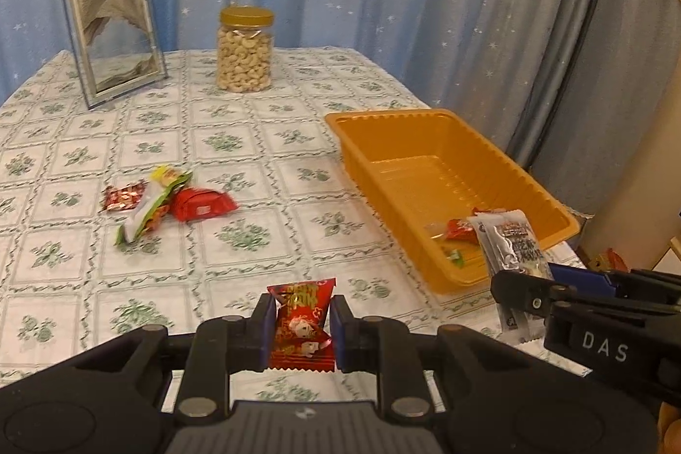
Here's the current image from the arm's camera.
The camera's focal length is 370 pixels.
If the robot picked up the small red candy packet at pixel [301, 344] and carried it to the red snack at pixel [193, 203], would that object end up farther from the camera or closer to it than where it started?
Farther

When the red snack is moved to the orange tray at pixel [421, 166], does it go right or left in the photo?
Right

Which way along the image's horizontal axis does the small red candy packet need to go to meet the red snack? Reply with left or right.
Left

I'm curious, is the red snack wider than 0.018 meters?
Yes

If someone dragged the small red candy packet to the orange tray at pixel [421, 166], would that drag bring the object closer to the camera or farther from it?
Farther

